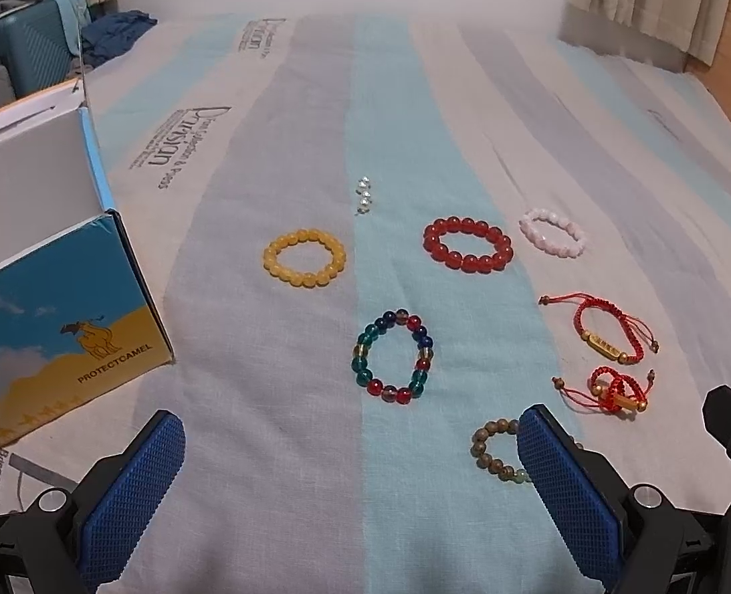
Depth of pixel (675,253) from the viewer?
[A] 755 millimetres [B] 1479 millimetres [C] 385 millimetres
[C]

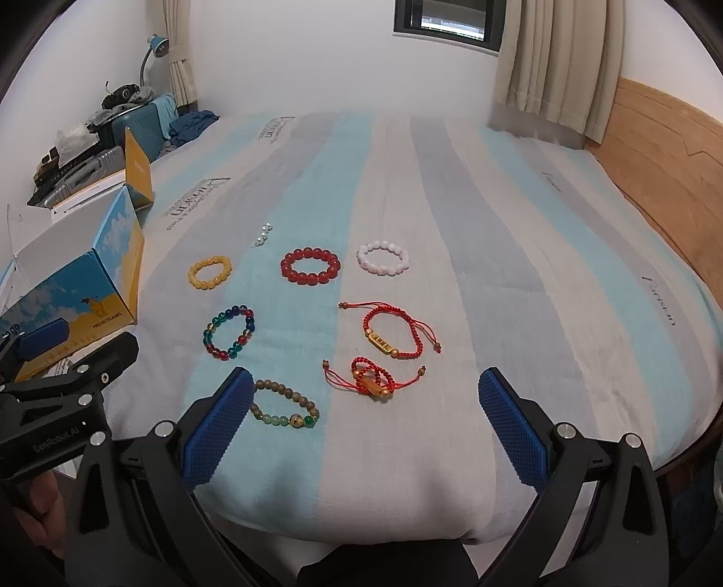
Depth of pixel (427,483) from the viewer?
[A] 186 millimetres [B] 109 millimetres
[A]

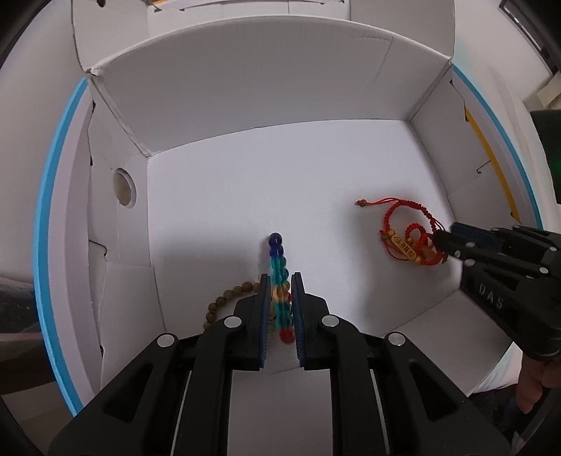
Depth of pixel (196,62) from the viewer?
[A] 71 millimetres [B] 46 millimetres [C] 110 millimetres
[C]

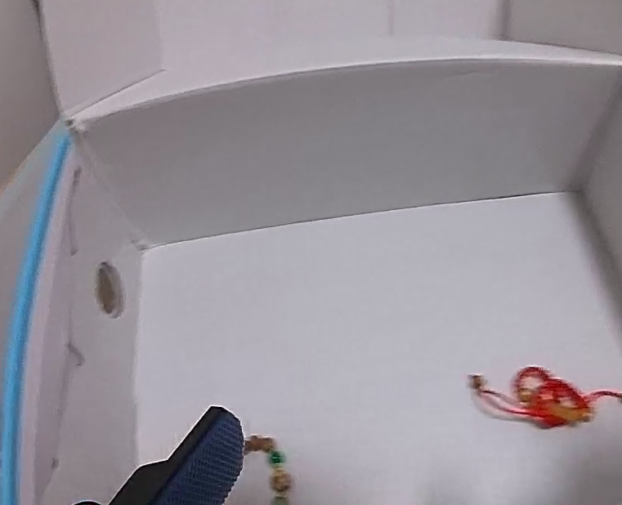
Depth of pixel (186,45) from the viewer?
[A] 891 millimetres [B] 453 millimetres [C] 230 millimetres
[B]

